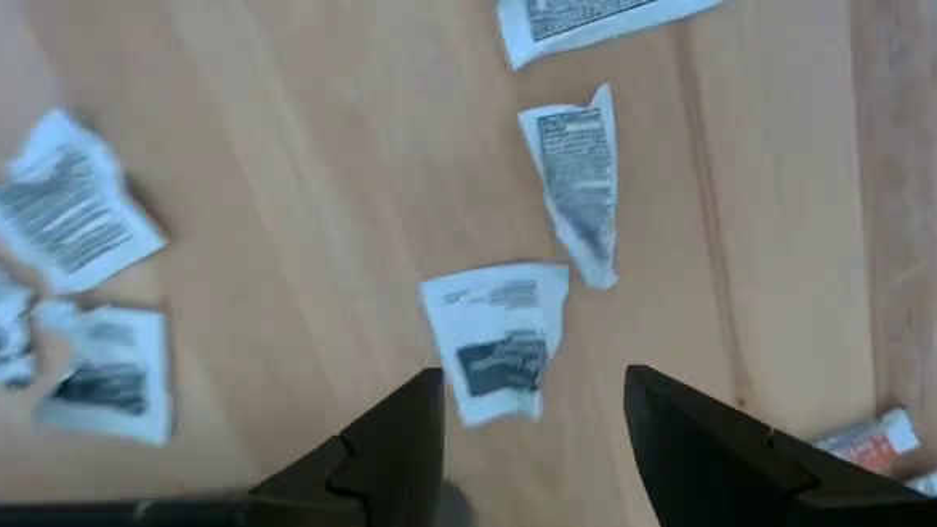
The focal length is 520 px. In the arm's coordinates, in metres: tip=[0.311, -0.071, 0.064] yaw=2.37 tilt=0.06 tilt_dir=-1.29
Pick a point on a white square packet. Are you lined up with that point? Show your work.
White square packet: pixel (495, 335)
Where the gripper would land: (525, 287)
Offset right in the image ≈ -0.010 m
Offset up in the image ≈ -0.017 m
Image right, in the arm's axes = (cos(yaw), sin(yaw)) = (cos(2.37), sin(2.37)) = (-0.717, 0.697)
Image up, in the arm's axes = (-sin(yaw), cos(yaw)) = (-0.697, -0.717)
Move = offset right · image right + offset up · image up = -0.010 · (-0.717, 0.697) + (-0.017) · (-0.697, -0.717) = (0.019, 0.005) m
Goal = tip + move = (0.311, -0.071) + (0.019, 0.005) = (0.330, -0.066) m
Distance to move = √(0.019² + 0.005²) = 0.01965 m
Lined up (within 0.02 m)? 0.01965 < 0.02, so yes
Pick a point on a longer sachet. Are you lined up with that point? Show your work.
Longer sachet: pixel (575, 183)
Where the gripper would land: (525, 287)
Offset right in the image ≈ 0.015 m
Offset up in the image ≈ 0.035 m
Image right, in the arm's axes = (cos(yaw), sin(yaw)) = (cos(2.37), sin(2.37)) = (-0.717, 0.697)
Image up, in the arm's axes = (-sin(yaw), cos(yaw)) = (-0.697, -0.717)
Move = offset right · image right + offset up · image up = 0.015 · (-0.717, 0.697) + 0.035 · (-0.697, -0.717) = (-0.035, -0.015) m
Goal = tip + move = (0.311, -0.071) + (-0.035, -0.015) = (0.276, -0.086) m
Distance to move = √((-0.035)² + (-0.015)²) = 0.038 m
Lined up (within 0.02 m)? 0.038 ≥ 0.02, so no
